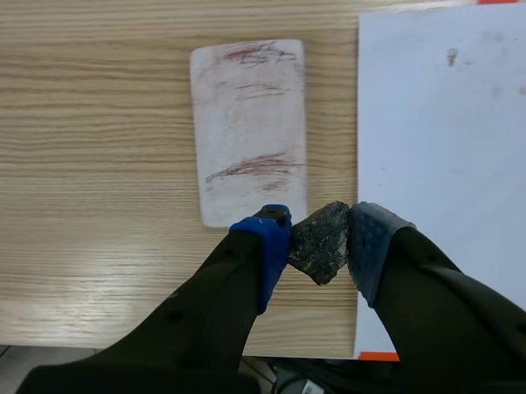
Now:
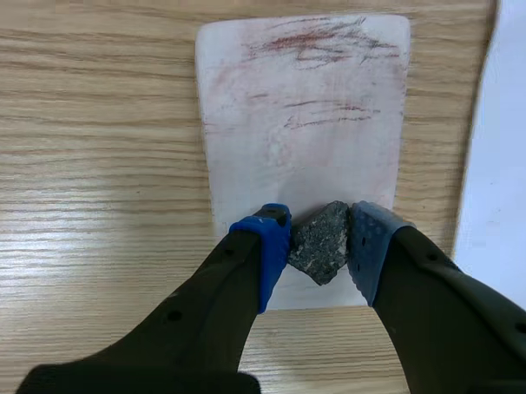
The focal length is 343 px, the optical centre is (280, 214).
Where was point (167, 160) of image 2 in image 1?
[175, 129]
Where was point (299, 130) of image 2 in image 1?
[244, 101]
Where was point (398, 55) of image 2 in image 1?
[296, 58]
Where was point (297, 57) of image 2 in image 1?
[241, 62]
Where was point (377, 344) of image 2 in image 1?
hidden
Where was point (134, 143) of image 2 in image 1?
[157, 119]
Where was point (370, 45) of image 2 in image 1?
[280, 54]
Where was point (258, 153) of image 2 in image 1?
[222, 115]
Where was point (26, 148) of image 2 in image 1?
[99, 123]
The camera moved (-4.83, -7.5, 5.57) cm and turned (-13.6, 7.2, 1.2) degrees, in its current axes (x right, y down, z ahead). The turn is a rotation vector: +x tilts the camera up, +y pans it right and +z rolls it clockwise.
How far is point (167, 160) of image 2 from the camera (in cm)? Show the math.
Match in image 1: (175, 129)
Lens distortion: small
With the camera's turn undone = (175, 129) rotated by (13.6, -7.2, -1.2) degrees = (109, 31)
Parallax in y = 31 − 160 = -129 px
Pixels from centre = 31 − 214 = -183 px
Depth = (focal length × move down − pixels from centre × move ahead) ÷ parallax = (343 × (-7.5) − (-183) × 5.57) ÷ (-129) = (-2572.5 − (-1019.31)) ÷ (-129) = -1553.19 ÷ (-129) = 12.0 cm
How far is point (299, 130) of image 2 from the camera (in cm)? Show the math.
Match in image 1: (244, 101)
Lens distortion: small
With the camera's turn undone = (244, 101) rotated by (13.6, -7.2, -1.2) degrees = (189, -2)
Parallax in y = -2 − 130 = -132 px
Pixels from centre = -2 − 214 = -216 px
Depth = (focal length × move down − pixels from centre × move ahead) ÷ parallax = (343 × (-7.5) − (-216) × 5.57) ÷ (-132) = (-2572.5 − (-1203.12)) ÷ (-132) = -1369.38 ÷ (-132) = 10.4 cm
